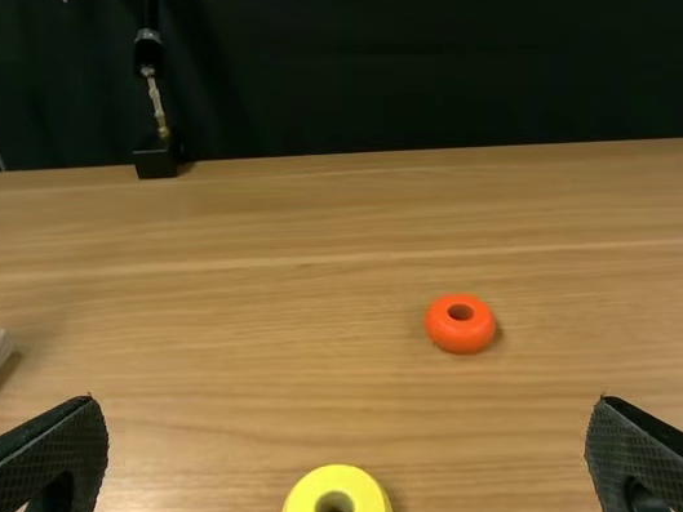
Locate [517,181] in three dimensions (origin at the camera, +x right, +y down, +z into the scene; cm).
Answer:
(18.6, -8.0, 52.8)

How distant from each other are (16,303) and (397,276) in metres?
0.30

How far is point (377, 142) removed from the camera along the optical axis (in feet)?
2.37

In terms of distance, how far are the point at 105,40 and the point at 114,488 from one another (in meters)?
0.61

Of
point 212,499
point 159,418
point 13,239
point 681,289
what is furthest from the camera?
point 13,239

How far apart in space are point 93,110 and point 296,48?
0.31m

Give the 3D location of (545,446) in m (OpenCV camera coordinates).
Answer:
(0.107, 0.100, 0.262)

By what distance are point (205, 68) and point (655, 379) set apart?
0.63 m

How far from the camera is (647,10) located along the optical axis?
2.027ft

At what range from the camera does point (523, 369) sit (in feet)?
1.01

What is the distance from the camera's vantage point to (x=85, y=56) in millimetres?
673

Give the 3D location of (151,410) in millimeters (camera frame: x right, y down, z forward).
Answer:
(-112, 92, 298)

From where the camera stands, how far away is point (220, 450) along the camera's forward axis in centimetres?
27.2

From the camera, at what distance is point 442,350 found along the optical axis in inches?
12.82

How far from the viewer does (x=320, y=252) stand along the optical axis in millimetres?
433

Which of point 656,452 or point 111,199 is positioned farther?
point 111,199

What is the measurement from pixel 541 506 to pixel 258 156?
0.61 metres

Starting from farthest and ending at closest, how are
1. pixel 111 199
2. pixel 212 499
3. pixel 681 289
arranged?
pixel 111 199, pixel 681 289, pixel 212 499

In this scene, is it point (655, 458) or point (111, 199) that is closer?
point (655, 458)

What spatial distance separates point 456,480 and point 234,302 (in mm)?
205

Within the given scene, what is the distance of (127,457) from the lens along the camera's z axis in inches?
10.70

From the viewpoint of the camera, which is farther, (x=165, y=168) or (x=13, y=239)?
(x=165, y=168)

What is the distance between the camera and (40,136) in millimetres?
737
